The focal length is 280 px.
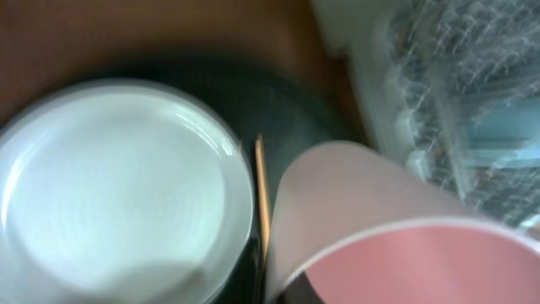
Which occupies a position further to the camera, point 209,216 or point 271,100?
point 271,100

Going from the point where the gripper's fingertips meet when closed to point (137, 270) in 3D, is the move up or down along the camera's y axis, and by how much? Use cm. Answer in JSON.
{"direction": "down", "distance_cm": 6.3}

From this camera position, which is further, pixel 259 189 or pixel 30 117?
pixel 259 189

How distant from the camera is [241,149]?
0.257 metres

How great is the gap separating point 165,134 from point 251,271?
0.185 metres

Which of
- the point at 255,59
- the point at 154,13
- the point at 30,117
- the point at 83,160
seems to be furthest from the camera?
the point at 255,59

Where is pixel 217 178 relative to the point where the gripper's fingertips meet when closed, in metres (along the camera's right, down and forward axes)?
(-0.047, -0.011, 0.151)

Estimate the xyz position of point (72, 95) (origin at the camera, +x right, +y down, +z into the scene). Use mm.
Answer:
(-143, -41, 195)

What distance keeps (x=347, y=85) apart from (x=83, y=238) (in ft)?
0.938

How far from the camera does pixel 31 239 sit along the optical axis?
0.635 ft

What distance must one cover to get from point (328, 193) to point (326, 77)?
23.4 centimetres

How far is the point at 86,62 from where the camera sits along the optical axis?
21.1cm

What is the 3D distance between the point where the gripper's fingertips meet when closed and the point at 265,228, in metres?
0.173

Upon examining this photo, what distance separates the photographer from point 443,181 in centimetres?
24.2

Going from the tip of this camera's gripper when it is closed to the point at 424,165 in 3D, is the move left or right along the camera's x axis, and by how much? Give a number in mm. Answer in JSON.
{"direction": "right", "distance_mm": 145}

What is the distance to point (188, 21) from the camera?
0.790ft

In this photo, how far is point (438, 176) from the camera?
24.5 cm

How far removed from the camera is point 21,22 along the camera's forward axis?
0.642ft

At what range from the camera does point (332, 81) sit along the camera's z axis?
0.298 meters

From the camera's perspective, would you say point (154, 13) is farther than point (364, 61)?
No

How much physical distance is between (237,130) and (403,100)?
0.504 ft

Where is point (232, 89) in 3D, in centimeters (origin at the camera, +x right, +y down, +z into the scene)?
(-3.5, -5.9, 25.2)

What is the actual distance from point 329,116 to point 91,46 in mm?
222

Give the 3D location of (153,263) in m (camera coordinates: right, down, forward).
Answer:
(-0.098, 0.093, 0.227)

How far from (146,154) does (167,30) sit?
107 millimetres

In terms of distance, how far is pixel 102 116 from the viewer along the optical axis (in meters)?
0.207

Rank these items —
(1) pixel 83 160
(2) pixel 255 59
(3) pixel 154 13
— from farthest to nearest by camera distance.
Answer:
(2) pixel 255 59
(3) pixel 154 13
(1) pixel 83 160
